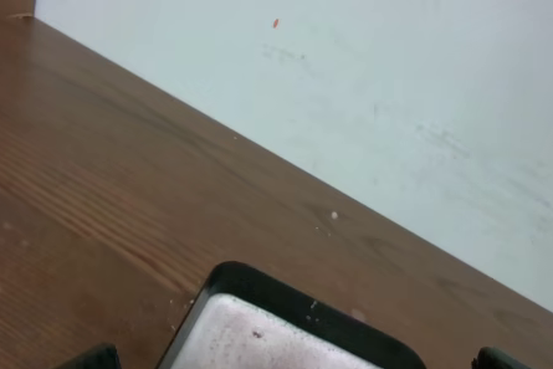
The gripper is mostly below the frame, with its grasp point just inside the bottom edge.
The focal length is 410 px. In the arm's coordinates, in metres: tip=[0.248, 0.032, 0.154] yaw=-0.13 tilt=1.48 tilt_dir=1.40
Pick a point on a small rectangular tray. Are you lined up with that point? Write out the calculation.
Small rectangular tray: at (235, 278)
Spot straight below the gripper: below the picture
Offset right in the picture ≈ 0.012 m
Offset up in the picture ≈ 0.183 m
Picture right, in the arm's axes = (cos(yaw), sin(yaw)) = (cos(-0.13), sin(-0.13)) = (0.992, -0.130)
Picture up, in the arm's axes = (-sin(yaw), cos(yaw)) = (0.130, 0.992)
Move = offset right × picture right + offset up × picture up = 0.012 × (0.992, -0.130) + 0.183 × (0.130, 0.992) = (0.036, 0.180) m
Target = tip + move = (0.248, 0.032) + (0.036, 0.180) = (0.284, 0.212) m
Length of the move = √(0.036² + 0.180²) = 0.184 m
Lined up (within 0.02 m)? 0.184 ≥ 0.02, so no
